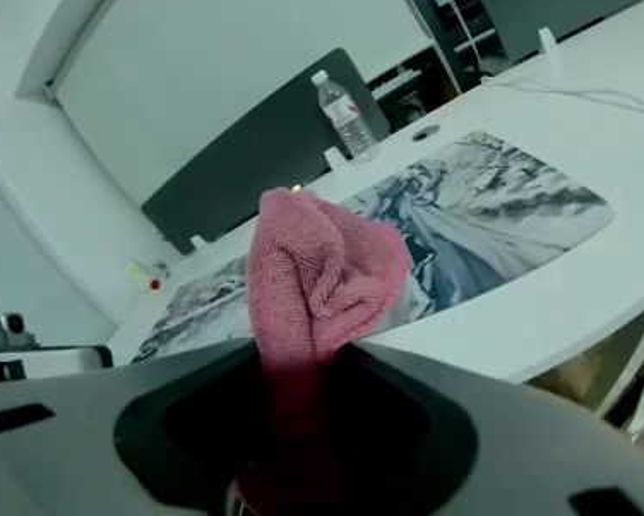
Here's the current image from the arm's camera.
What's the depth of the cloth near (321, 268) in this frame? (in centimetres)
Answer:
9.7 cm
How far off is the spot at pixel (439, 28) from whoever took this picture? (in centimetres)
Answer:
58.2 cm
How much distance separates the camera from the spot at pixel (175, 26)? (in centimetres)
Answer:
54.8 cm
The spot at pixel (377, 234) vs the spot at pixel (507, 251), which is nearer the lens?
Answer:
The spot at pixel (377, 234)
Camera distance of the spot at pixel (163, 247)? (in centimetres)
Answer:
105.5 cm
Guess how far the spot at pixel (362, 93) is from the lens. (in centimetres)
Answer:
52.0 cm
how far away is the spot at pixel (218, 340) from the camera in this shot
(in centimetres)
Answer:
37.8 cm
